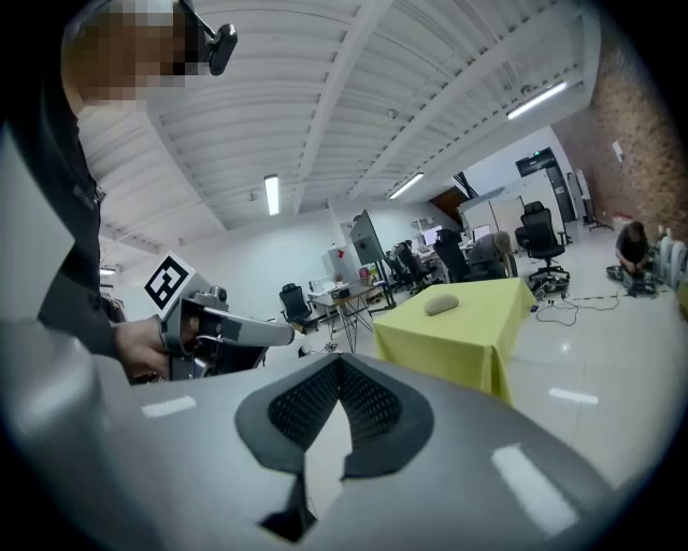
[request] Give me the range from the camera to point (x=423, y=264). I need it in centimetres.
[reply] The camera sees point (x=423, y=264) at a depth of 301.0 centimetres.
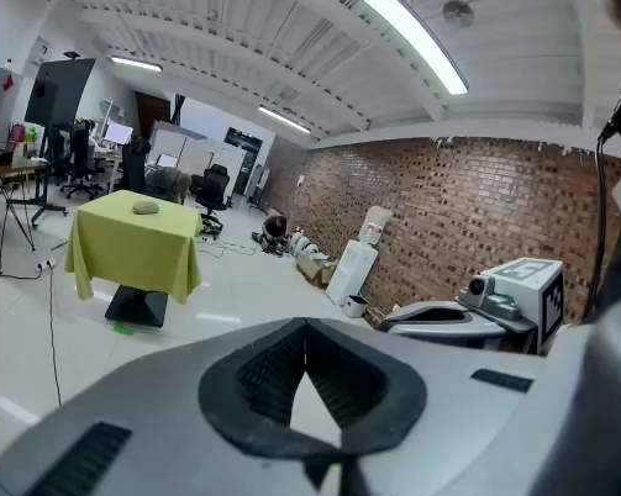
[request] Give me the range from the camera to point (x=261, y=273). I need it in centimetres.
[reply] The camera sees point (x=261, y=273) at a depth of 237.3 centimetres.
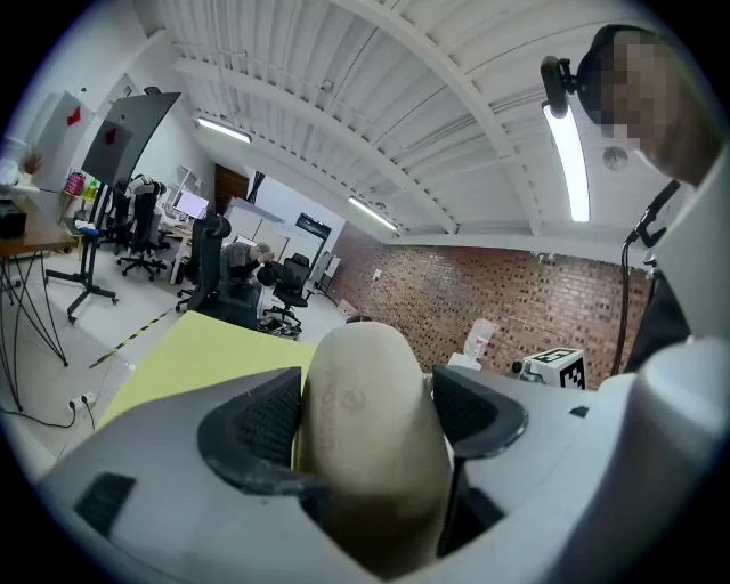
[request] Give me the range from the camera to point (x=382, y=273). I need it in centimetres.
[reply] The camera sees point (x=382, y=273) at a depth of 443.5 centimetres.
